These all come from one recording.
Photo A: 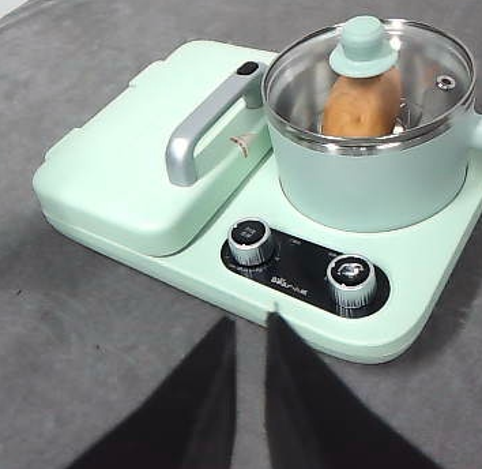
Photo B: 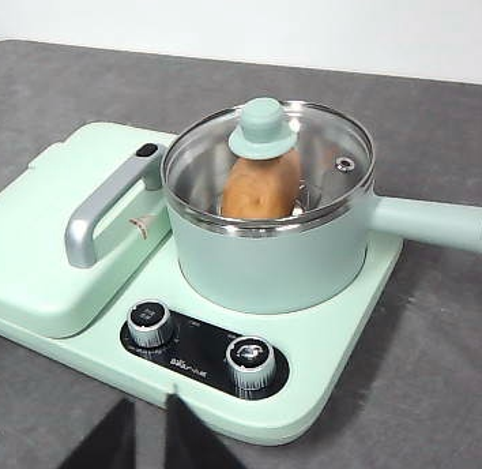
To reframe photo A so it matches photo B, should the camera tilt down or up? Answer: up
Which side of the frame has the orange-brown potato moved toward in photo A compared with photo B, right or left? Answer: right
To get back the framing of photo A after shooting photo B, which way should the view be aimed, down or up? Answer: down
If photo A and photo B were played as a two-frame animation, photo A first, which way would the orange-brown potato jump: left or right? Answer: left
